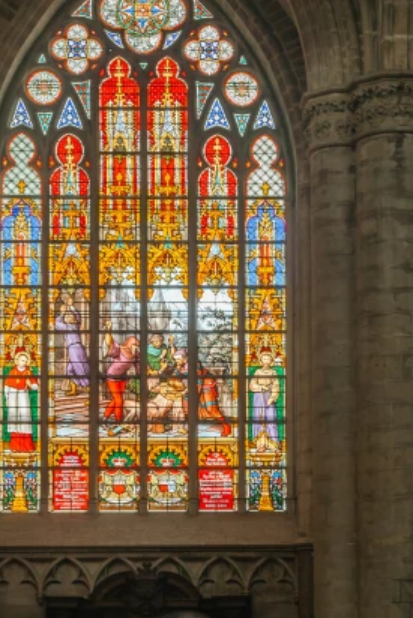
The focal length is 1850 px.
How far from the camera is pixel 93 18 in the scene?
93.2 feet

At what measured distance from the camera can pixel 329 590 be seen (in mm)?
23493

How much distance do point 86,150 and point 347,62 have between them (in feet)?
16.2

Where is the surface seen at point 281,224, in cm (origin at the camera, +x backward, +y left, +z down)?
(-2766, -112, -126)

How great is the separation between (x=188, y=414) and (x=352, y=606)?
4806 millimetres

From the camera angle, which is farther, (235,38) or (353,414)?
(235,38)

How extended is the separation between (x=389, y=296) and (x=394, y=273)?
29cm

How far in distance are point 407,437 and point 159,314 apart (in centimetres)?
577

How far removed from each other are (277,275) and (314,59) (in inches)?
150

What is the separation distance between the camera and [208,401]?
1068 inches

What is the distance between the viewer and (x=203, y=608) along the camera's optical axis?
25.5 meters

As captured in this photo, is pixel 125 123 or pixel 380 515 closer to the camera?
pixel 380 515

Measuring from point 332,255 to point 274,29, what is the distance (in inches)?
184

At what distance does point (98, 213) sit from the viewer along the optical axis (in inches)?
1088

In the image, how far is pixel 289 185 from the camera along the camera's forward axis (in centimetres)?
2768

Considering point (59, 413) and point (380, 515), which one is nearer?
point (380, 515)

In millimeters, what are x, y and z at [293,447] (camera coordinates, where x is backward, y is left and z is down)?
(-26761, -1264, 2012)

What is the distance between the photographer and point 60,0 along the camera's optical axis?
2816 centimetres

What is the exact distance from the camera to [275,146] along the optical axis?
28026 millimetres

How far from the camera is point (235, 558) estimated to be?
25.8m

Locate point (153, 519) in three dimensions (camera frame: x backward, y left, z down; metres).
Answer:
(-26.44, 0.75, 3.03)
